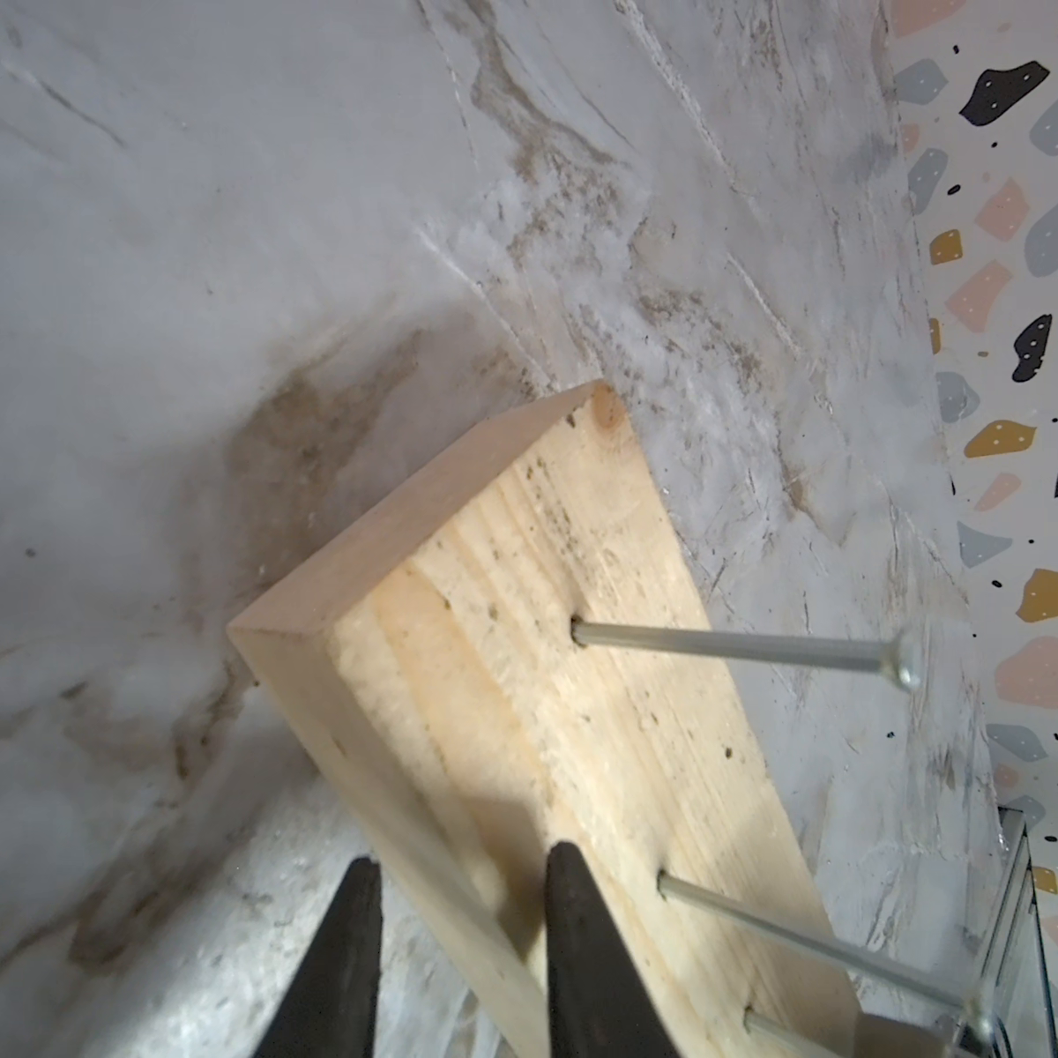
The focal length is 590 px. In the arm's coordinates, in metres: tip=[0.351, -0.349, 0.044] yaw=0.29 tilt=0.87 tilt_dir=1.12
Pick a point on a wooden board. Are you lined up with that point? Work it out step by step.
Wooden board: pixel (489, 740)
Spot straight below the gripper: (442, 887)
Error right in the image ≈ 0.000 m
Error up in the image ≈ 0.022 m
Image right, in the arm's axes = (cos(yaw), sin(yaw)) = (cos(0.29), sin(0.29)) = (0.958, 0.286)
Image up, in the arm's axes = (-sin(yaw), cos(yaw)) = (-0.286, 0.958)
Move = error right × image right + error up × image up = 0.000 × (0.958, 0.286) + 0.022 × (-0.286, 0.958) = (-0.006, 0.021) m
New position = tip + move = (0.351, -0.349) + (-0.006, 0.021) = (0.345, -0.328) m
Distance to move = √((-0.006)² + 0.021²) = 0.022 m
Lined up (within 0.02 m)? 0.022 ≥ 0.02, so no
